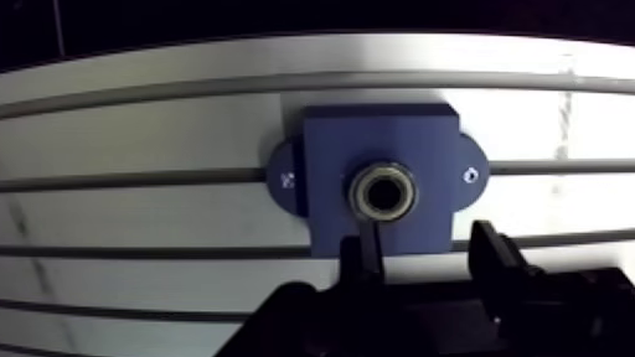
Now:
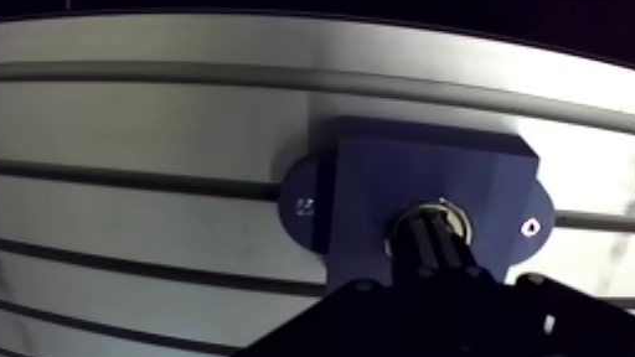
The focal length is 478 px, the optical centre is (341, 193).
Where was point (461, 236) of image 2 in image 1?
[410, 188]
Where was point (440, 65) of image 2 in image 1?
[380, 58]
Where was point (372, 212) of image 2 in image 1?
[338, 176]
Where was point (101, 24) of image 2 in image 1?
[114, 60]
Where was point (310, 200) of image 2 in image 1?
[291, 174]
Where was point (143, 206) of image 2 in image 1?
[161, 200]
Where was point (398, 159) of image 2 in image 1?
[351, 132]
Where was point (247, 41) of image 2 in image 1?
[228, 60]
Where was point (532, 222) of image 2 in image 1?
[472, 171]
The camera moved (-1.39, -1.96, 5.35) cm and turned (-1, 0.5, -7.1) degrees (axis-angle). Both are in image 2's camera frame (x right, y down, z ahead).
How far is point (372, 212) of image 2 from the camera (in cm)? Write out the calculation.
In image 1: (338, 176)
Lens distortion: small
With the camera's turn undone = (338, 176) rotated by (1, -0.5, 7.1) degrees = (336, 167)
Shift in y = 167 - 212 = -45 px
Pixels from centre = 167 - 193 = -26 px
Depth = (focal length * move down - pixels from centre * move ahead) / shift = (478 * (-1.96) - (-26) * 5.35) / (-45) = (-936.88 - (-139.1)) / (-45) = -797.78 / (-45) = 17.7 cm
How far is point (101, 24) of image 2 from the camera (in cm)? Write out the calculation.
In image 1: (114, 60)
Lens distortion: too large to triangulate
Estimated depth ~ 16.9 cm
